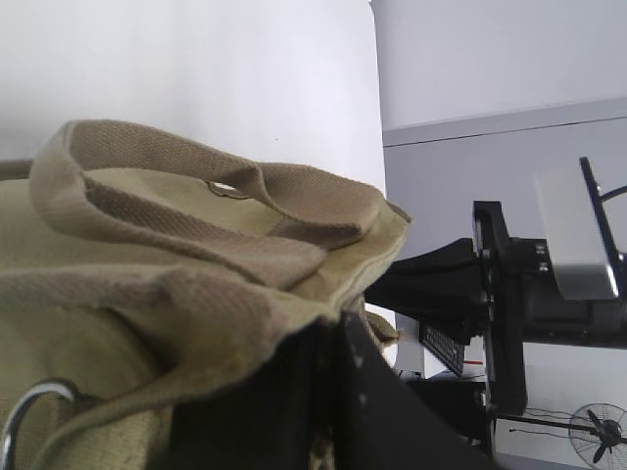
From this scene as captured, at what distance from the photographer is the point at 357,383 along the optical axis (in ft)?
0.27

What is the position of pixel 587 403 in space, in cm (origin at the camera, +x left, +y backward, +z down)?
(-76.3, -135.6, 51.6)

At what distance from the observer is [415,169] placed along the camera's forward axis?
4.131 ft

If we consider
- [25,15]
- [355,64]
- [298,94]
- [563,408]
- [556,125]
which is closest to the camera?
[25,15]

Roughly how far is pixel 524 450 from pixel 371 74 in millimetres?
1371

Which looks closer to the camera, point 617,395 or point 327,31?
point 327,31

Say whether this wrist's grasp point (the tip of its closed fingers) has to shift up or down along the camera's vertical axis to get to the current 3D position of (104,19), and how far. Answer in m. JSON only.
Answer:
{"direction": "up", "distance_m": 0.163}

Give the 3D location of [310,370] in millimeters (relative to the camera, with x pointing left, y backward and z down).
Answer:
(1, -89, 28)

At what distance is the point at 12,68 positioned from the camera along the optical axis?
26.0cm

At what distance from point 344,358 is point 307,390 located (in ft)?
0.04

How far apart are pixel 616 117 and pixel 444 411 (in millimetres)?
926

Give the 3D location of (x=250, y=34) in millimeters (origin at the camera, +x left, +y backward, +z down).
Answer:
(58, -447, -170)

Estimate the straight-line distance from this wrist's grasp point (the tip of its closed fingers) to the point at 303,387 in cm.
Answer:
3.8

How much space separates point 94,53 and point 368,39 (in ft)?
1.51

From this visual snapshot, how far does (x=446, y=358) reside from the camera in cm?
132.7

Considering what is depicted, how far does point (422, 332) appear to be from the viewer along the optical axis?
1.20 meters

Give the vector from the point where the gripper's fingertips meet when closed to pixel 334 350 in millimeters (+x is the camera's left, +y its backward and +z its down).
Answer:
(-2, 19, -8)

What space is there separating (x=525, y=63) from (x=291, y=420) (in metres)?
0.71

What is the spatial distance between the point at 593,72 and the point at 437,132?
0.57 m

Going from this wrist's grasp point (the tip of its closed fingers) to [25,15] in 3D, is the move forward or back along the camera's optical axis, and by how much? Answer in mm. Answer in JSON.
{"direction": "forward", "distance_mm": 148}

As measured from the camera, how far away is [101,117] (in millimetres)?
307

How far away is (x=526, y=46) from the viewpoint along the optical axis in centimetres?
66.8

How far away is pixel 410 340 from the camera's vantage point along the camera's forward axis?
4.015 ft

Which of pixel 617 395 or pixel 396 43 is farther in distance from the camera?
pixel 617 395

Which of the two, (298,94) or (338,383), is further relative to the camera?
(298,94)

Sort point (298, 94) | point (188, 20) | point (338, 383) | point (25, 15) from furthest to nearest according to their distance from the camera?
point (298, 94) → point (188, 20) → point (25, 15) → point (338, 383)

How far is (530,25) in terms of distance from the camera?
662mm
